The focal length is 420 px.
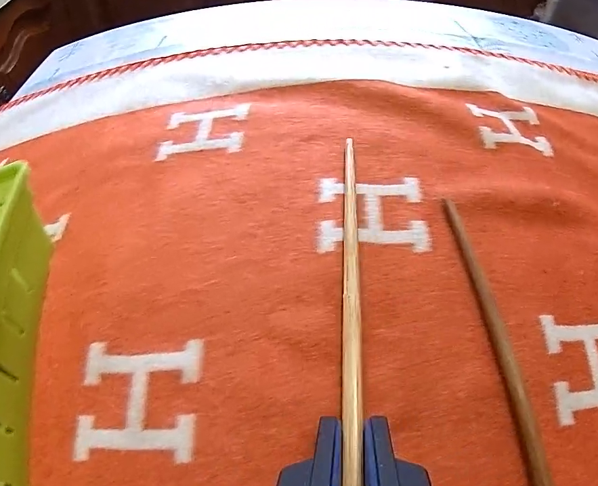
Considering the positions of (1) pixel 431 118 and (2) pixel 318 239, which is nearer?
(2) pixel 318 239

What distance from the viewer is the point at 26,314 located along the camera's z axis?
0.478 ft

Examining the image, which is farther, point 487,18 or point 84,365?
point 487,18

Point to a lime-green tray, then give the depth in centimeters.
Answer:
(1,341), 12.2 centimeters

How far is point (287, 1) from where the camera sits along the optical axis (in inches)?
14.99

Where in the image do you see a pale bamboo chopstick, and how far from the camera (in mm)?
(349, 287), 152 mm

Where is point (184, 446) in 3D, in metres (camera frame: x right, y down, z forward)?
(-0.039, 0.065, 0.121)

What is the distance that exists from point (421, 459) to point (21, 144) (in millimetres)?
313

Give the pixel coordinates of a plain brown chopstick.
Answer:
[487,307]

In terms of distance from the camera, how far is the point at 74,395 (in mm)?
134

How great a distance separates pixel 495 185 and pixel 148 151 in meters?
0.18

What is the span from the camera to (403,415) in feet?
0.41

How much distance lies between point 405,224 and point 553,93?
0.20m

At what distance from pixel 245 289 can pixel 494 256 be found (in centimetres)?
10.4

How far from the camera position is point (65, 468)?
116 millimetres

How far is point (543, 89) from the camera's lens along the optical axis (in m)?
0.26

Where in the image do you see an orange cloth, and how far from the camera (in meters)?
[224,287], 0.159 meters

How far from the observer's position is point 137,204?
0.19 metres

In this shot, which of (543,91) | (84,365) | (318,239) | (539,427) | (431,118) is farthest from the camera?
(543,91)

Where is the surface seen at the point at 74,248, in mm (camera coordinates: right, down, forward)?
(-108, -2, 180)

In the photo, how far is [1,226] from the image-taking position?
5.15 inches
